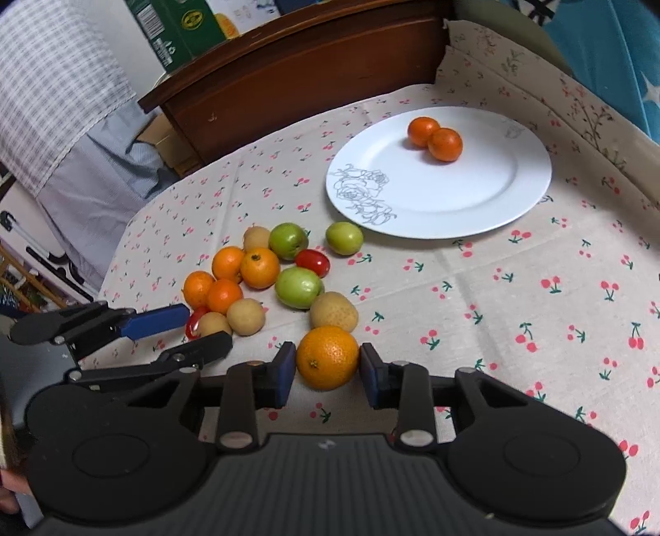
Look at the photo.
Query: Which is the far one, point x=243, y=493 or the white plate seen at x=495, y=206?
Result: white plate seen at x=495, y=206
Query: Which is the far one, point x=477, y=42 or point x=211, y=76?
Result: point x=211, y=76
Query: Which is the far one, point x=238, y=212 or point x=570, y=334?
Result: point x=238, y=212
Query: How far is point x=438, y=348 from where the picture was taken? Report lengths in centimeters. Round it.
Result: 16
Query: Find the distance between point x=551, y=92 and the camera. Report lengths in centimeters. Round it.
Result: 17
Query: Distance between point x=570, y=334 and point x=477, y=42 please
Report lengths in centimeters. Round it.
Result: 32
